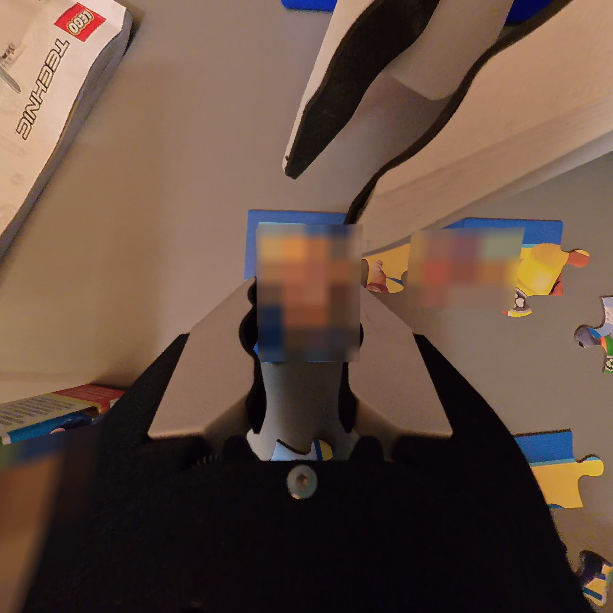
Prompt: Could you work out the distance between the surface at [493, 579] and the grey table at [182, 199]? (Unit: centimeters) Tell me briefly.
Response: It comes to 18.9 cm.

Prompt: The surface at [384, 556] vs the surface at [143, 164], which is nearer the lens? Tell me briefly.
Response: The surface at [384, 556], by the look of it.

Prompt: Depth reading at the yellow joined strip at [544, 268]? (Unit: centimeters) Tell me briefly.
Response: It's 15.2 cm away.

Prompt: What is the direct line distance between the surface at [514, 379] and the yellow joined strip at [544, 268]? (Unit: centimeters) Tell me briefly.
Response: It's about 6.8 cm.

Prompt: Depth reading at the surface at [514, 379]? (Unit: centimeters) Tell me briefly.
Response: 15.2 cm or so.

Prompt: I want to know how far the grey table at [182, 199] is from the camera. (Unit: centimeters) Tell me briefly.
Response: The depth is 15.6 cm.

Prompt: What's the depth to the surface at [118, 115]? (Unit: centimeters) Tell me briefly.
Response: The surface at [118, 115] sits about 15.7 cm away.

